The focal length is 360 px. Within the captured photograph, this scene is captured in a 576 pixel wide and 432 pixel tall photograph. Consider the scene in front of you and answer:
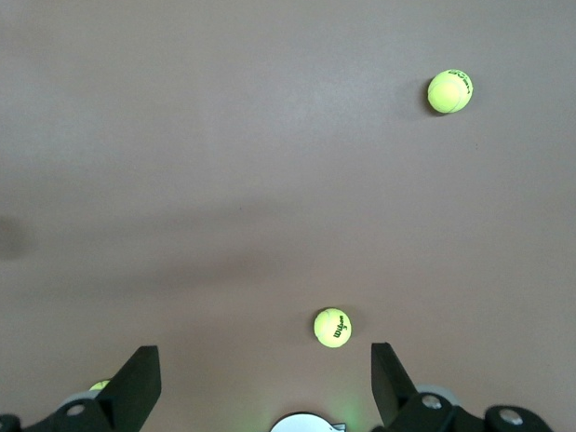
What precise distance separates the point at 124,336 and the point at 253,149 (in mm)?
442

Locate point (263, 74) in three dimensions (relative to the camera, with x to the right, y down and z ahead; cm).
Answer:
(-4.0, -23.7, 60.0)

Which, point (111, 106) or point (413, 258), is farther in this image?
point (413, 258)

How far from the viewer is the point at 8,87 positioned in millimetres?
601

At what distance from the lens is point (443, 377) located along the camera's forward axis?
0.724 m

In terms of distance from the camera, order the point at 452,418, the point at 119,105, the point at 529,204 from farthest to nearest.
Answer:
1. the point at 529,204
2. the point at 119,105
3. the point at 452,418

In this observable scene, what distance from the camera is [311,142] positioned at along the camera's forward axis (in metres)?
0.625

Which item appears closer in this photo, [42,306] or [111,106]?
[111,106]

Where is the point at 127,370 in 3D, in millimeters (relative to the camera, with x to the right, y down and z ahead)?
(-57, 55, 127)

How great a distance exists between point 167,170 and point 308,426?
56.4cm

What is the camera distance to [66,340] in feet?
2.287

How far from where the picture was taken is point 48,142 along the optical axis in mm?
620

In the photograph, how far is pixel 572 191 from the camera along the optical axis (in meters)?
0.647

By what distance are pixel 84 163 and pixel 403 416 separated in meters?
0.672

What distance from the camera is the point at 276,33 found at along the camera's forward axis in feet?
1.926

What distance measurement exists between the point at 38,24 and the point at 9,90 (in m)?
0.120

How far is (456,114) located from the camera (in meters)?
0.618

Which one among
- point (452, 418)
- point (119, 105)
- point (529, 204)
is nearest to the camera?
point (452, 418)

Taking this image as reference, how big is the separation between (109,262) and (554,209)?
82.7 centimetres

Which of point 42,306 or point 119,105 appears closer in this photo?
point 119,105

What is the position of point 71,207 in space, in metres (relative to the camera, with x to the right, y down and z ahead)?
(-0.389, -0.016, 0.644)

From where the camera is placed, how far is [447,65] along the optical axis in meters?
0.601

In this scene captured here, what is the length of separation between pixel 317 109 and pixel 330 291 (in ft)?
1.096
